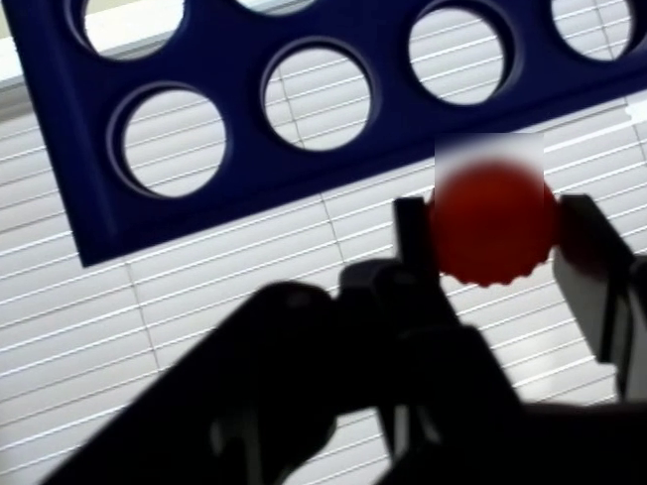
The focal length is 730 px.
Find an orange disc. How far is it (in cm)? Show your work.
Position in the image: (491, 206)
Opposite edges: (430, 223), (556, 223)
Apparent size = 556 − 430 = 126 px
True size ≈ 2.7 cm
Depth = focal length × true size / apparent size = 730 × 2.7 / 126 = 15.6 cm
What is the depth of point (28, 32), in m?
0.158
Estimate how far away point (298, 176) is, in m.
0.162
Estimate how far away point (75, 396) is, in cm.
66.5
